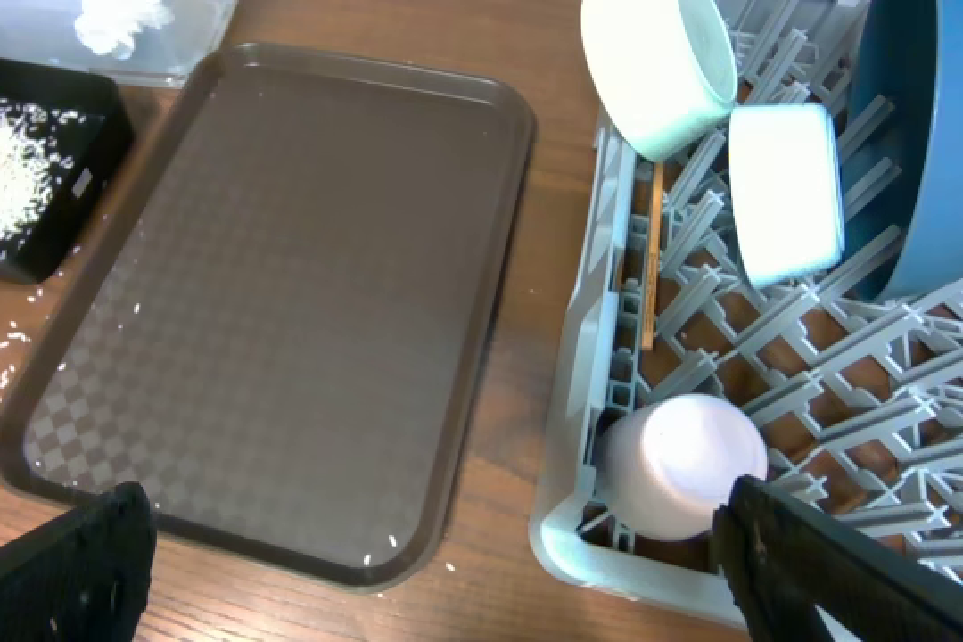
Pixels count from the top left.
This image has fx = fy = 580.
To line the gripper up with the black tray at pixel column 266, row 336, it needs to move 0.114 meters to the left.
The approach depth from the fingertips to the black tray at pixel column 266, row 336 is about 0.291 meters.
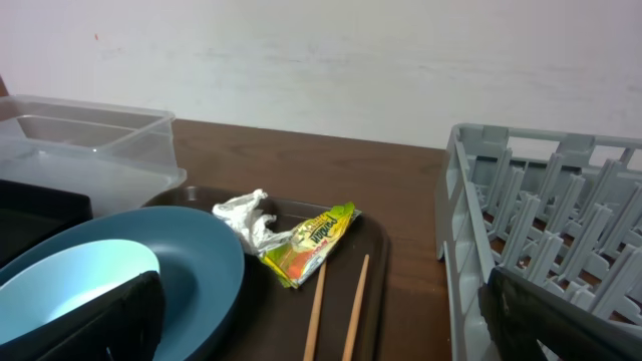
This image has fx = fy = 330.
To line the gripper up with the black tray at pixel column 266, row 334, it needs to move 0.043 meters to the left.
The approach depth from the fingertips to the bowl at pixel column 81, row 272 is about 0.152 meters.
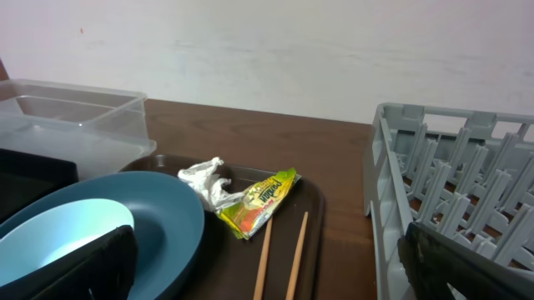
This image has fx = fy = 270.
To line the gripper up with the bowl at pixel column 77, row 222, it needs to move 0.203 meters to the left.
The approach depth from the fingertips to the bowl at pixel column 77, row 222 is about 0.157 meters.
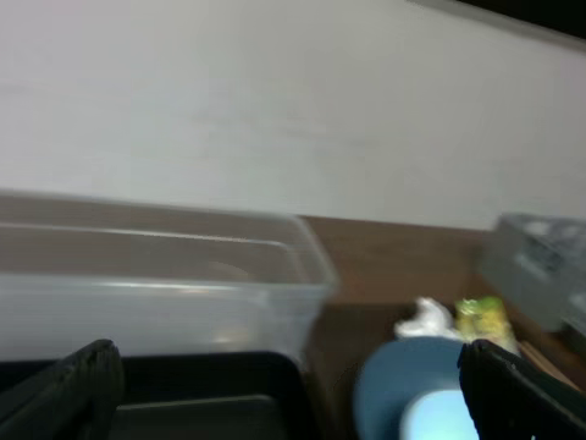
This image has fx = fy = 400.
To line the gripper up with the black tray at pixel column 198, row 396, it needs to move 0.071 meters to the left.
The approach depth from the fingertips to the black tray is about 0.146 meters.
